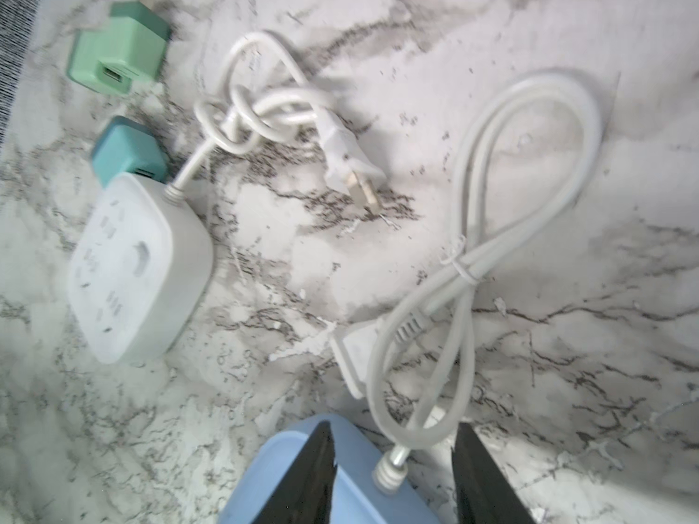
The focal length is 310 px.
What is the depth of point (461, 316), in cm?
13.1
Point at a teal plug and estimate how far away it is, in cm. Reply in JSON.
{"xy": [126, 150], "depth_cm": 21.8}
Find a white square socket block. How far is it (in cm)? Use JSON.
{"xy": [142, 257], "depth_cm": 18.5}
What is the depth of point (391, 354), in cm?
13.1
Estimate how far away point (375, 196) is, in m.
0.149
